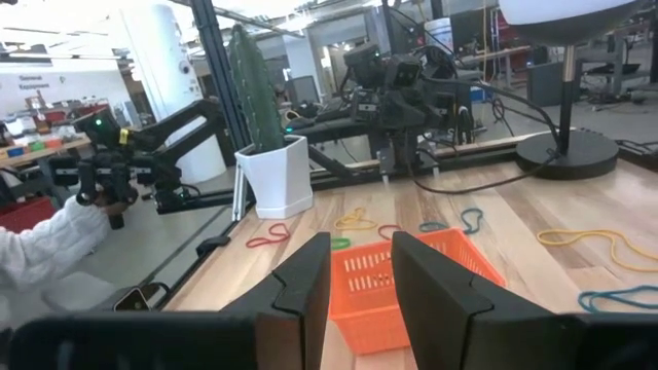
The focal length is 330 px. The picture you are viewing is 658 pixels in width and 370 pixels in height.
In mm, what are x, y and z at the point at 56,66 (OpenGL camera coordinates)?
(-3424, 1511, -4107)

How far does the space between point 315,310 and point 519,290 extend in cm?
34.7

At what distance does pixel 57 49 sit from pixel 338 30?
350.7 cm

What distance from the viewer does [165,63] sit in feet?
12.242

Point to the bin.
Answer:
(369, 299)

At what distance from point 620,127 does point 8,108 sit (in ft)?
21.195

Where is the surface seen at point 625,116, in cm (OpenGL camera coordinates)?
(275.1, 66.2, -307.7)

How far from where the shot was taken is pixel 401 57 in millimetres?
558

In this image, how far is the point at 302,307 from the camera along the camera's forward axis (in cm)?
6.0

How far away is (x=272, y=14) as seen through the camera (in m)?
4.026

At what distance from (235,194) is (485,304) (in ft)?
2.292

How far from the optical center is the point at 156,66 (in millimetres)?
3715

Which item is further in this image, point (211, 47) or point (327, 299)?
point (211, 47)

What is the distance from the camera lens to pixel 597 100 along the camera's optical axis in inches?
145.75

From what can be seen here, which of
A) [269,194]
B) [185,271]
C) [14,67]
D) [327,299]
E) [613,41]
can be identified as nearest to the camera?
[327,299]

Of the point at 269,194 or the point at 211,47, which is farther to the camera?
the point at 211,47

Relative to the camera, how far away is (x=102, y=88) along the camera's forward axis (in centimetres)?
435.0

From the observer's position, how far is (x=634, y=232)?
0.388 metres
